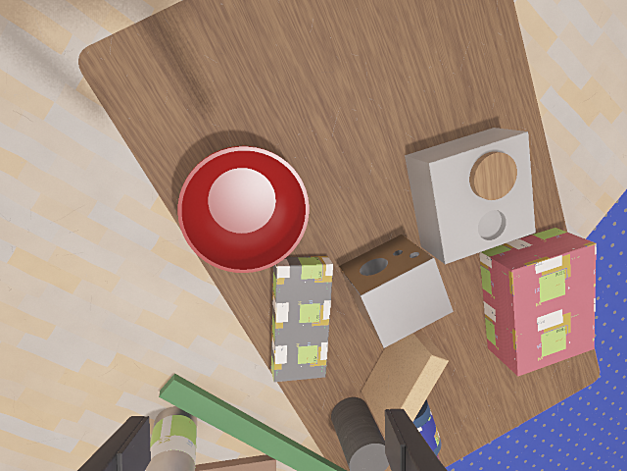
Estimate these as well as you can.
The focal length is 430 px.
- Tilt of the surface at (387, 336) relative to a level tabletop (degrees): 0
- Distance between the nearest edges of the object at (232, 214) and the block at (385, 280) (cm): 7.4
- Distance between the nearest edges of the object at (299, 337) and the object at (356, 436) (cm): 6.5
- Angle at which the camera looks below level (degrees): 68
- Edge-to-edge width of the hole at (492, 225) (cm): 3.3
